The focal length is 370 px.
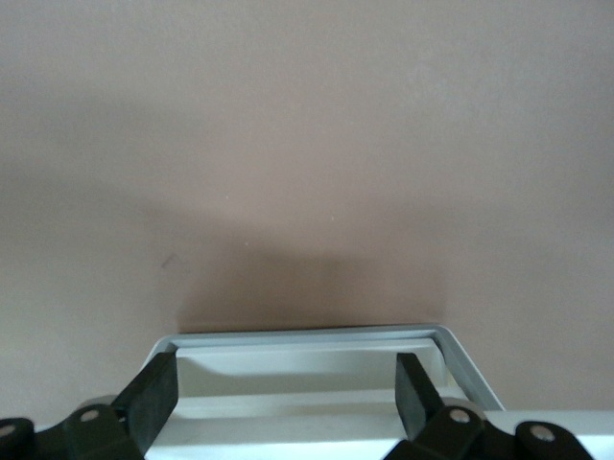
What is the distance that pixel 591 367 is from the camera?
395 millimetres

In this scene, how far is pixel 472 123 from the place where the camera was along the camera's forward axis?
30.5 cm

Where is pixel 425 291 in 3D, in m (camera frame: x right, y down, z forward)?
(0.112, 0.056, 0.360)

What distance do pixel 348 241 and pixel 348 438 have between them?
0.22 meters

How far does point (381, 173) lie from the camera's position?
319mm

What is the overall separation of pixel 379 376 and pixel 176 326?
0.681ft

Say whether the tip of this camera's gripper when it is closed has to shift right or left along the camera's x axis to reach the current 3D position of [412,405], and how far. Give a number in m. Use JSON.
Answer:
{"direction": "right", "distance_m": 0.045}

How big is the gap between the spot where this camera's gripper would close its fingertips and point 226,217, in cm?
19.4

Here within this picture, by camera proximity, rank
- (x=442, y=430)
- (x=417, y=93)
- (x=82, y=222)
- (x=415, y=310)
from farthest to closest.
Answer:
(x=415, y=310)
(x=82, y=222)
(x=417, y=93)
(x=442, y=430)

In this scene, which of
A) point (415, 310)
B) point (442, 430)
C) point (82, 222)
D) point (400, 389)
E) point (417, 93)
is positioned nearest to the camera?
point (442, 430)

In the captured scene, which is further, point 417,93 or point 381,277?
point 381,277

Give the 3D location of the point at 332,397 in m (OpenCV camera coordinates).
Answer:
(0.018, 0.131, 0.297)

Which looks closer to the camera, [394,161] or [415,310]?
[394,161]

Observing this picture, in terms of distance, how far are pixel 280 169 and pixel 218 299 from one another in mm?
141

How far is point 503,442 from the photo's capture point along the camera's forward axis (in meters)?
0.10

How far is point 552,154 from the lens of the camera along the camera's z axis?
31.5 cm

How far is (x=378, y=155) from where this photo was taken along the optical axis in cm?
31.3

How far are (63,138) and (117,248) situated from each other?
0.10 metres

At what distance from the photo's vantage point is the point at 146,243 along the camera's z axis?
0.34 meters

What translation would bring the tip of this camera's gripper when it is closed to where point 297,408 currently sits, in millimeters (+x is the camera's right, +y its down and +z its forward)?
(1, 75, 126)

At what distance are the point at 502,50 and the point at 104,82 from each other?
0.31 m

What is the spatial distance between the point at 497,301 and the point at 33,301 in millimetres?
454

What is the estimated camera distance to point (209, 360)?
35.4cm

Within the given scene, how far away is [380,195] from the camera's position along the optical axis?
0.33 meters

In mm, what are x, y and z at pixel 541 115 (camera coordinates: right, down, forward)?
(191, -98, 303)

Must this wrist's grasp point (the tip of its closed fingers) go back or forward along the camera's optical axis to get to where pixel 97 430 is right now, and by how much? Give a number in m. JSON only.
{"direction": "back", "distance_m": 0.066}

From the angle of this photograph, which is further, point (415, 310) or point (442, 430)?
point (415, 310)
